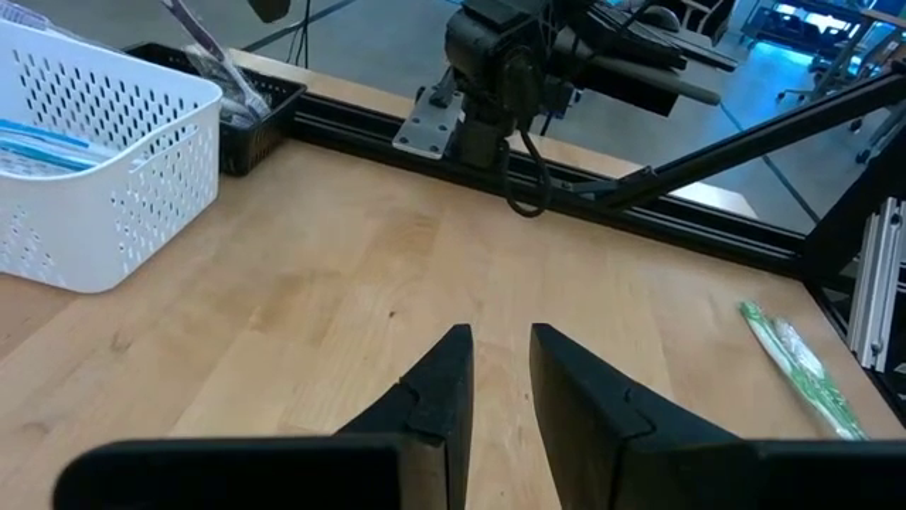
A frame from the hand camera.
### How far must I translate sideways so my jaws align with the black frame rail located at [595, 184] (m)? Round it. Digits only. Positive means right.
0.12

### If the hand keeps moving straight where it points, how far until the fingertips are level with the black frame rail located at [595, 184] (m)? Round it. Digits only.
0.35

